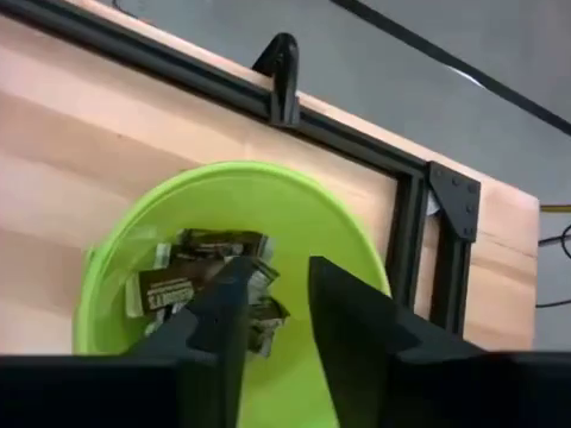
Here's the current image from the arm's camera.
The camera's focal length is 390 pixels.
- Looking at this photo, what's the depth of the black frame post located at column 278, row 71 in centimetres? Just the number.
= 30.8
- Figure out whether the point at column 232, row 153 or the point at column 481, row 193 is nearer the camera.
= point at column 232, row 153
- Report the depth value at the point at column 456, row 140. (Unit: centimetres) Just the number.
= 165.5
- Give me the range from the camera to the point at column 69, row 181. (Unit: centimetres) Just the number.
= 25.4
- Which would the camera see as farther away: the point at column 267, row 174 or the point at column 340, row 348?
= point at column 267, row 174
